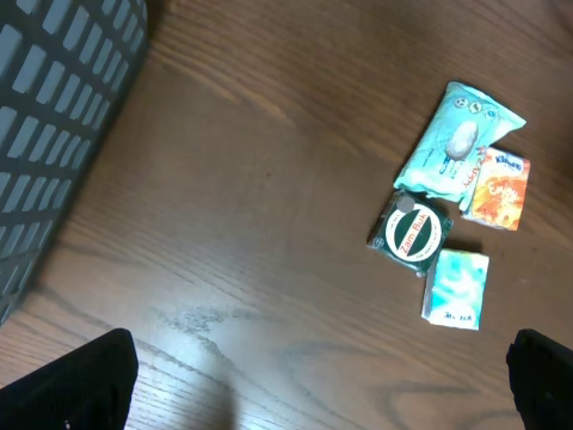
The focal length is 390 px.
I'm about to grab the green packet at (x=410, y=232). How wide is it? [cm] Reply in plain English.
It's about 6.7 centimetres across.

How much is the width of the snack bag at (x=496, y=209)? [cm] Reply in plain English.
About 5.1 centimetres, judging by the image.

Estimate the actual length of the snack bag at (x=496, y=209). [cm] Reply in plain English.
Estimated 7.4 centimetres.

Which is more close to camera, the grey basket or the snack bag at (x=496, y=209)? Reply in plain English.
The grey basket is in front.

